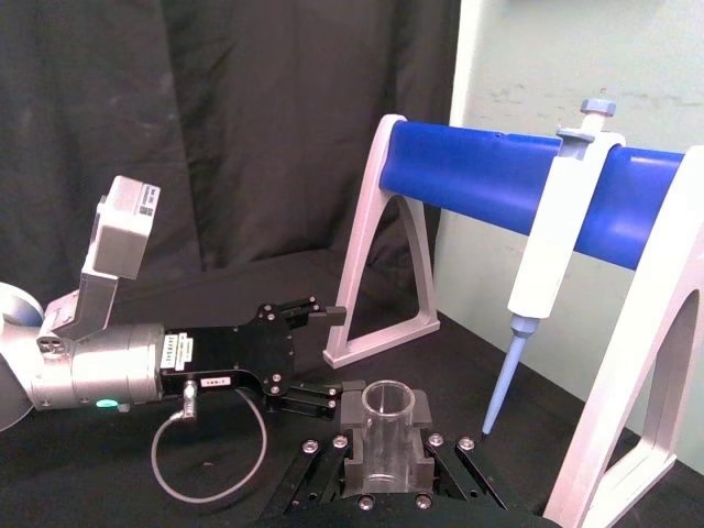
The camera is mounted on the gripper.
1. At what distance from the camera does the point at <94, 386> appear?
290 mm.
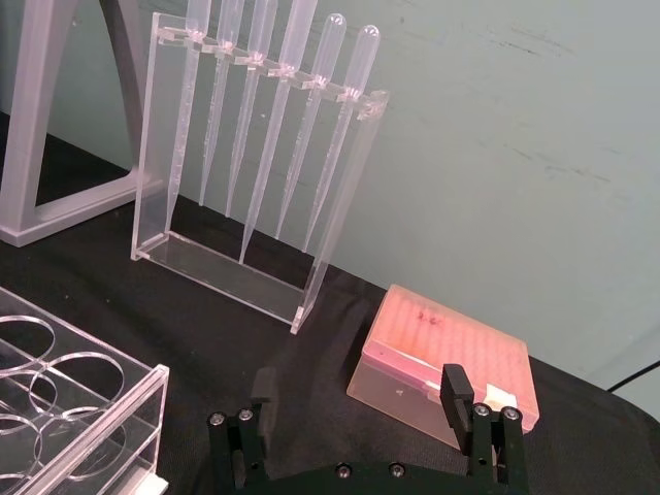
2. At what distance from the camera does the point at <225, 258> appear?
371 mm.
